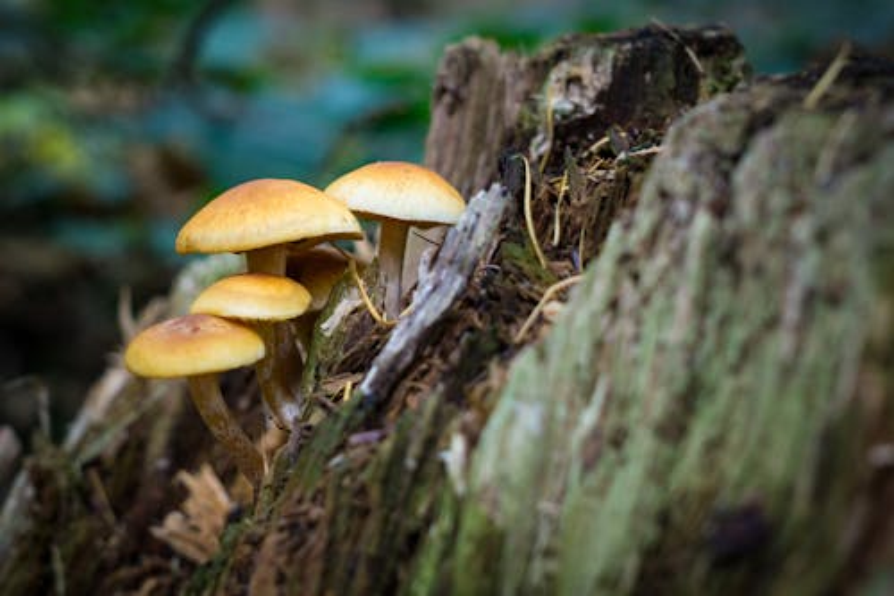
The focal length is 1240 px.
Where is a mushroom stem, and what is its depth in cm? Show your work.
Location: (226, 426)
Endpoints: (193, 376), (260, 484)
Size in the image = sqrt((260 - 193)^2 + (484 - 376)^2) = 127 px
True size ≈ 3.4 cm
Depth = focal length * true size / size in the image = 1240 * 3.4 / 127 = 33.2 cm
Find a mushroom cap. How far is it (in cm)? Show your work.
Location: (267, 219)
Endpoints: (181, 229), (347, 210)
Size in the image = sqrt((347 - 181)^2 + (229 - 210)^2) = 167 px
True size ≈ 4.1 cm
Depth = focal length * true size / size in the image = 1240 * 4.1 / 167 = 30.4 cm
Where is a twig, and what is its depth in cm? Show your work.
Location: (530, 215)
Endpoints: (522, 156), (540, 265)
Size in the image = sqrt((540 - 522)^2 + (265 - 156)^2) = 110 px
True size ≈ 2.7 cm
Depth = focal length * true size / size in the image = 1240 * 2.7 / 110 = 30.4 cm
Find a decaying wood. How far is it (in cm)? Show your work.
Location: (438, 290)
Endpoints: (367, 401), (503, 188)
Size in the image = sqrt((503 - 367)^2 + (401 - 188)^2) = 253 px
True size ≈ 5.8 cm
Depth = focal length * true size / size in the image = 1240 * 5.8 / 253 = 28.4 cm
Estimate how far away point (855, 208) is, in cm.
22.7
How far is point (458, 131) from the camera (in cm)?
41.8
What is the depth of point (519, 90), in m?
0.40
